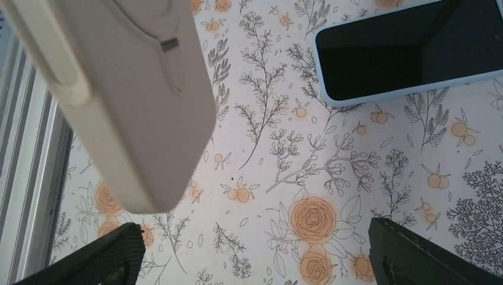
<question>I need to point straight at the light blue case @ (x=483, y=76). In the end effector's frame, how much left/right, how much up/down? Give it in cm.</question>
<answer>18.1 centimeters to the right, 3.4 centimeters up</answer>
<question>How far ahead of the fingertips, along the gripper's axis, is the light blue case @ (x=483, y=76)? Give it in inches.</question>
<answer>about 5.6 inches</answer>
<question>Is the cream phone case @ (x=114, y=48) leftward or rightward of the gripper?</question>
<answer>left</answer>
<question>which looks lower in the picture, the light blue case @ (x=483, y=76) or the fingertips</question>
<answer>the fingertips</answer>
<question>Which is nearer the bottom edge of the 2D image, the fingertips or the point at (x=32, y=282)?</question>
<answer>the point at (x=32, y=282)</answer>
